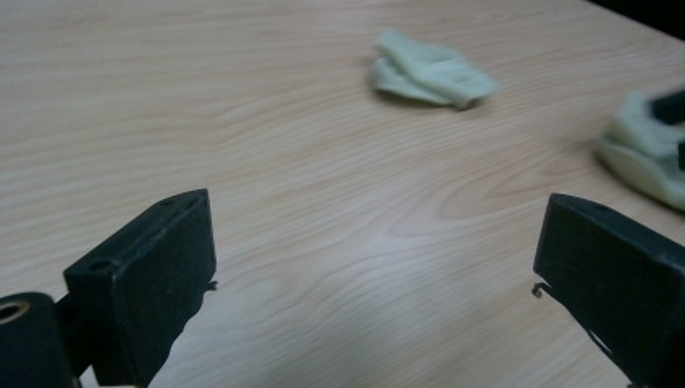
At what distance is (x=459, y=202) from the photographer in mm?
186

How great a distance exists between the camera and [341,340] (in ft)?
0.416

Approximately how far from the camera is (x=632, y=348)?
68mm

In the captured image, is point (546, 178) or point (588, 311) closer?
point (588, 311)

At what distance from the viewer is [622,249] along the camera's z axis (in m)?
0.069

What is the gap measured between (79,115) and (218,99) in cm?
7.5

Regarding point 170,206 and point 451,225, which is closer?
point 170,206

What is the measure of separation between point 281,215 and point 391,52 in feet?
0.537

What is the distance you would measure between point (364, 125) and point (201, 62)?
12.9 cm

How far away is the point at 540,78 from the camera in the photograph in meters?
0.312

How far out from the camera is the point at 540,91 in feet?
0.966

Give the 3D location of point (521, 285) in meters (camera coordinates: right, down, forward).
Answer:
(0.080, 0.041, 0.154)

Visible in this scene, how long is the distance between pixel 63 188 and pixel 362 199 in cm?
13.8

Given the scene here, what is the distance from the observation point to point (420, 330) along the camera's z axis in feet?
0.438

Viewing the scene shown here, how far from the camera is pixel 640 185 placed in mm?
210

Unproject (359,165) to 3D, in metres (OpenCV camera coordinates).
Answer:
(0.010, -0.015, 0.195)

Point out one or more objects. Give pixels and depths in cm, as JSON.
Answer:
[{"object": "held cloth", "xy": [647, 152], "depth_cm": 20.3}]

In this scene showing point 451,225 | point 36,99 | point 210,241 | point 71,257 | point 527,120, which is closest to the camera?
point 210,241
